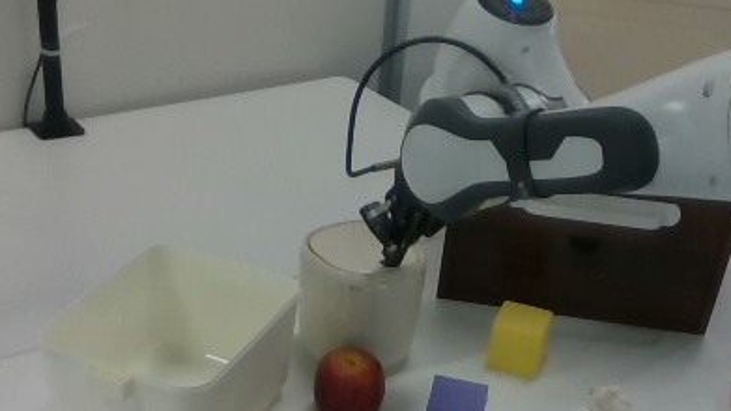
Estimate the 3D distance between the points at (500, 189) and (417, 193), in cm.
8.9
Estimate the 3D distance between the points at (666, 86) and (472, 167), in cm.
17.0
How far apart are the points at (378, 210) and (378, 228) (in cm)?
2.0
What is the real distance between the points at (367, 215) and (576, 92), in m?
0.27
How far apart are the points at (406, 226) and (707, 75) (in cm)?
45.4
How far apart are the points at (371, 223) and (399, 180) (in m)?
0.05
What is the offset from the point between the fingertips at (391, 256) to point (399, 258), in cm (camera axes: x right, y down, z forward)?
0.8, 0.3, -1.1
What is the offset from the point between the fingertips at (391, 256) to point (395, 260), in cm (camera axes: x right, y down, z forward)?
0.4, 0.5, -1.4
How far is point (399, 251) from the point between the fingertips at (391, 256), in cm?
2.9
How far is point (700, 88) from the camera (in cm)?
77.3
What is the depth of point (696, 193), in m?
0.80
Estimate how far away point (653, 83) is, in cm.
80.4
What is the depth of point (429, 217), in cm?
118.5
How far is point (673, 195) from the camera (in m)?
0.81
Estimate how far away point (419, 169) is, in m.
0.94
